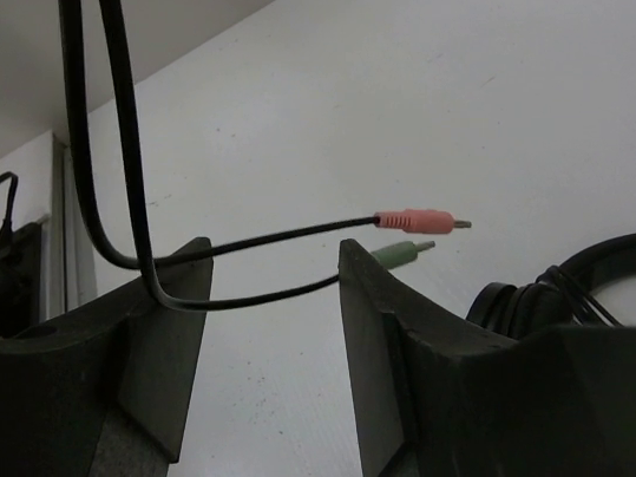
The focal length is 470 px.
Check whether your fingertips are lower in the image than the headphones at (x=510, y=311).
No.
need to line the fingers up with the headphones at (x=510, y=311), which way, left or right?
Right.
